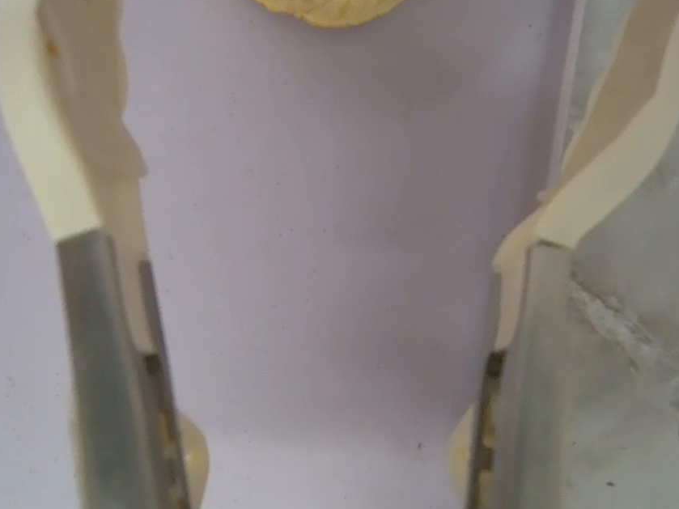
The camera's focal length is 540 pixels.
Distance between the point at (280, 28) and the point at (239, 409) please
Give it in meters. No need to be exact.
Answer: The distance is about 0.10 m.
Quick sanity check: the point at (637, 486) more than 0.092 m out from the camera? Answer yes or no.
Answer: Yes
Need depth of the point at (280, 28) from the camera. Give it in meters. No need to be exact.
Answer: I'd estimate 0.16 m.
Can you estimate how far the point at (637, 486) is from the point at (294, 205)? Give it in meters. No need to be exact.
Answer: Roughly 0.12 m in a straight line.
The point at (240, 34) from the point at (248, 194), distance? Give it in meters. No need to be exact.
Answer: I'd say 0.04 m.
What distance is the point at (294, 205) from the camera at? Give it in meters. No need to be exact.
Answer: 0.15 m.
